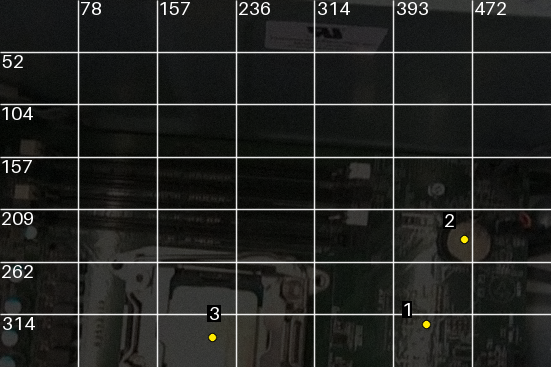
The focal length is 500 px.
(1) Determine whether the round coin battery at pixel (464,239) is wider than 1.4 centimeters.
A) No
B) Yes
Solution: B) Yes
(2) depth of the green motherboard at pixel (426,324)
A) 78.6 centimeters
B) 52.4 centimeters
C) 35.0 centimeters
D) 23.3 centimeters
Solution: D) 23.3 centimeters
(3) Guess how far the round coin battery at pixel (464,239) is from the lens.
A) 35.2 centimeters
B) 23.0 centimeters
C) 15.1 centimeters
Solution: B) 23.0 centimeters
